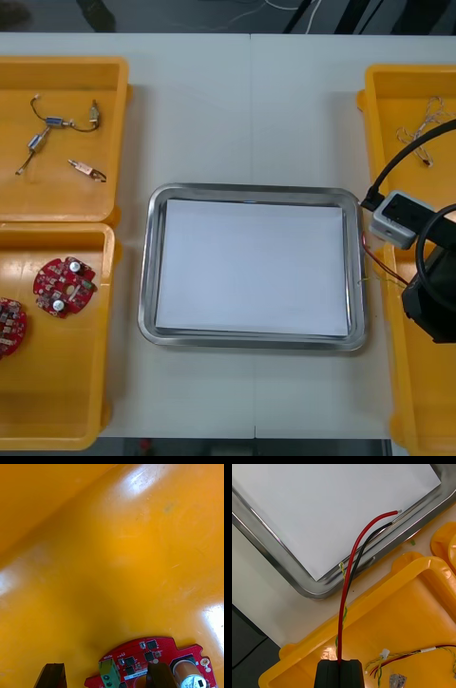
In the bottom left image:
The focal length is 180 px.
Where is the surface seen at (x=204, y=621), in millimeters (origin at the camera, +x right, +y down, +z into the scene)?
(61, 30, 121)

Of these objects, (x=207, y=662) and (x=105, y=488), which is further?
(x=207, y=662)

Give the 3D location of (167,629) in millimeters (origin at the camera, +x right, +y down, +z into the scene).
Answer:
(37, 36, 122)

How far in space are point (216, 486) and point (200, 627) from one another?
0.279 ft

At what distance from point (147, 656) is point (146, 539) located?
3.06 inches

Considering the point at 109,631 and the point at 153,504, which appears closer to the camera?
the point at 153,504

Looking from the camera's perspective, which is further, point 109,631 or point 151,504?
point 109,631

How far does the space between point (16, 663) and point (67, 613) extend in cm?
5.6

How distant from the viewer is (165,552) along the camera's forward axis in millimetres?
105

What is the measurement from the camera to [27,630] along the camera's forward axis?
4.61 inches

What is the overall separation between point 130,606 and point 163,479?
0.236ft

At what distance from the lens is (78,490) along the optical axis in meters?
0.09

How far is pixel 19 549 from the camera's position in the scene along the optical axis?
10.0 cm

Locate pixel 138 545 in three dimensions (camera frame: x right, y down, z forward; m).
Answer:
(0.015, -0.017, 0.103)

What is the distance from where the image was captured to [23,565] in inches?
4.07

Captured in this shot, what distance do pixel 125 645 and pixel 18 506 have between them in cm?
10.5

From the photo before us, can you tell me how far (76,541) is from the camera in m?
0.10

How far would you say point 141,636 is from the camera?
12.3 centimetres

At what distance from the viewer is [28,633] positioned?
0.386 ft

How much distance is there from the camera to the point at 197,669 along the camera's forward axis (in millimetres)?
115

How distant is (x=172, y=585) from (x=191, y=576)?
0.01 metres
